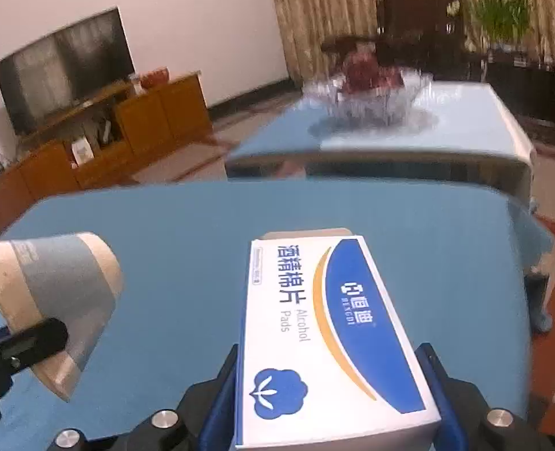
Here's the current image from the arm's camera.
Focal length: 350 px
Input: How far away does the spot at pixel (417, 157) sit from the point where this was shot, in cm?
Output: approximately 53.3 centimeters
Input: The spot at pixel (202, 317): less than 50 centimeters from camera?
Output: yep
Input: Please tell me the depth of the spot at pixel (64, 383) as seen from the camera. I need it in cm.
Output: approximately 15.0 centimeters
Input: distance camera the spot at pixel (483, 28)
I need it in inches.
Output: approximately 61.4 inches
